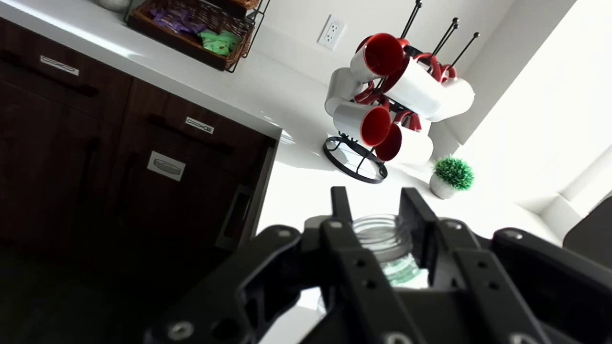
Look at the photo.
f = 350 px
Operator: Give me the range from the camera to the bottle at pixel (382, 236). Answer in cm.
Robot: Its depth is about 16.0cm.
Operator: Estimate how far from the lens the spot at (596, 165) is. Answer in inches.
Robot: 48.9in from the camera.
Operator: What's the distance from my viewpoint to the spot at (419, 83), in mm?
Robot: That's 710mm.
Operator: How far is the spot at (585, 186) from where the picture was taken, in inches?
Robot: About 49.4in from the camera.
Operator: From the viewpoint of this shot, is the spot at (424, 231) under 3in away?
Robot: no
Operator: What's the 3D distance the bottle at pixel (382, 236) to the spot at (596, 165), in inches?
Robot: Just about 57.7in.
